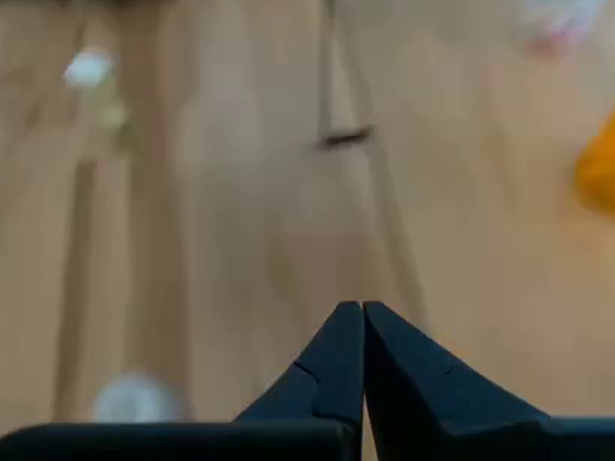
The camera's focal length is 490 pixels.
[INFO] the spot at pixel (181, 109) camera distance (mm): 419
[INFO] the spot at pixel (397, 223) distance to camera (mm): 199
[INFO] depth of the spot at pixel (559, 320) (mm): 176
[INFO] closer one (the spot at pixel (587, 275), the spot at pixel (102, 30)): spot at pixel (587, 275)
[INFO] the spot at pixel (499, 11) depth value (mm): 252
[INFO] estimated depth of the spot at pixel (97, 185) (mm): 382
